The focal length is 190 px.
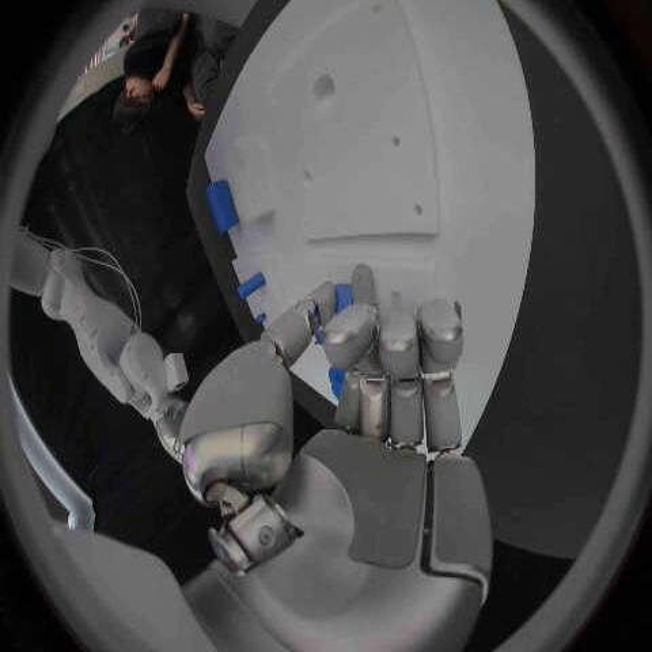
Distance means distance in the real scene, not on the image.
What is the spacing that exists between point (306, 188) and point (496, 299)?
147mm

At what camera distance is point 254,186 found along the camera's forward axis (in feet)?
0.511

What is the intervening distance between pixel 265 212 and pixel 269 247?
4.8 centimetres

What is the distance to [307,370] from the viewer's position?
325 mm

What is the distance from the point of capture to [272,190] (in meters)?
0.166

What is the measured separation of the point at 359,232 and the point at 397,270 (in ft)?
0.111

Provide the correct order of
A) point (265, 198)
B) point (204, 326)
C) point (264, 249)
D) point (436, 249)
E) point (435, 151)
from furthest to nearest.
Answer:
point (204, 326), point (264, 249), point (265, 198), point (436, 249), point (435, 151)

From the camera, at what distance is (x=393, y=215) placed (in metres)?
0.100

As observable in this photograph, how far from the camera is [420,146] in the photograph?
71 millimetres

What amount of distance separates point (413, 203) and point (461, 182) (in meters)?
0.029

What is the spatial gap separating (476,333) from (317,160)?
14.5 cm

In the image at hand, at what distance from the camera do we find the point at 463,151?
63 mm

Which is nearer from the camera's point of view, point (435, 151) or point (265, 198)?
point (435, 151)

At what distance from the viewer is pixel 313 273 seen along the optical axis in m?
0.176

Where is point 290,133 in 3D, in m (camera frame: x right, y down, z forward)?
(-0.032, -0.126, 0.120)

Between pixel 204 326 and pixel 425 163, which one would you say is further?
pixel 204 326

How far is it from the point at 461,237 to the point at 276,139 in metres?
0.159

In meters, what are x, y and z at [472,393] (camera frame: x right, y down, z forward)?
(0.114, 0.043, 0.120)

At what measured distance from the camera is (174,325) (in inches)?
23.27

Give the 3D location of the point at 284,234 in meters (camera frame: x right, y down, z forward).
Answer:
(-0.048, -0.078, 0.187)

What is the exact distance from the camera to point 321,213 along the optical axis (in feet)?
0.444

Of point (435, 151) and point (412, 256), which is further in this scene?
point (412, 256)

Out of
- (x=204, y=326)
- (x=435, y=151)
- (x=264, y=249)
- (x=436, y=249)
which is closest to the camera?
(x=435, y=151)
